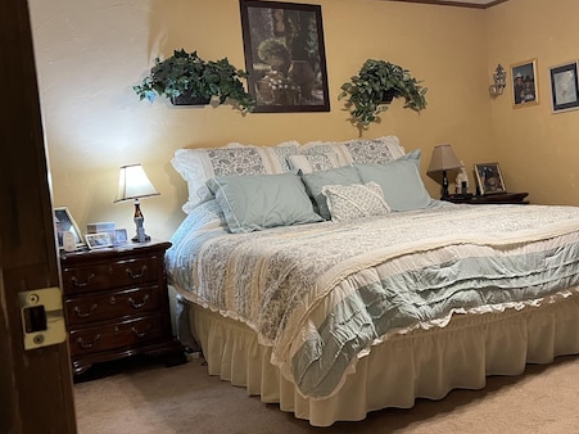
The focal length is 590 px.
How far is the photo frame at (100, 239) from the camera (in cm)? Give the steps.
Opposite edges: (85, 242), (111, 239)
Physical size ≈ 15.1 cm
Size in the image = √((111 − 85)² + (242 − 239)²) = 26 px
Depth = focal length × physical size / size in the image = 590 × 15.1 / 26 = 342.7 cm
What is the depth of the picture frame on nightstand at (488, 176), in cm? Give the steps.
Opposite edges: (488, 162), (492, 194)
Physical size ≈ 28.2 cm
Size in the image = √((492 − 488)² + (194 − 162)²) = 32 px
Depth = focal length × physical size / size in the image = 590 × 28.2 / 32 = 519.9 cm
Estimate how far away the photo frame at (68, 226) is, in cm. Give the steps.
Opposite edges: (56, 207), (63, 249)
Physical size ≈ 24.4 cm
Size in the image = √((63 − 56)² + (249 − 207)²) = 43 px
Depth = focal length × physical size / size in the image = 590 × 24.4 / 43 = 334.8 cm
